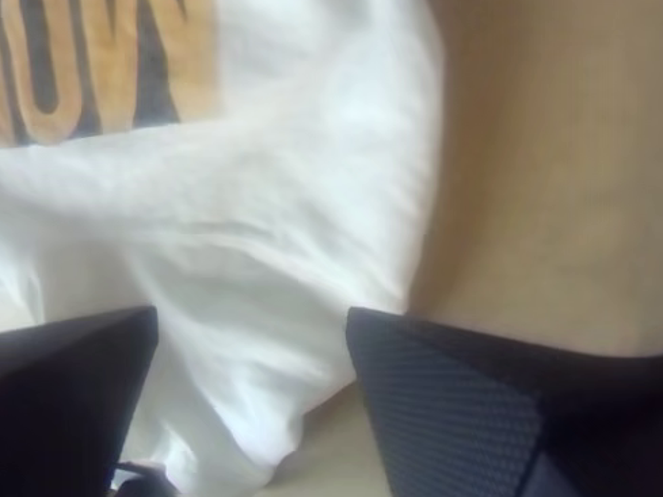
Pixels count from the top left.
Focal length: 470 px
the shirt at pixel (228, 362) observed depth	21 centimeters
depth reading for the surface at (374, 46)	15 centimeters
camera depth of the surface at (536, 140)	16 centimeters
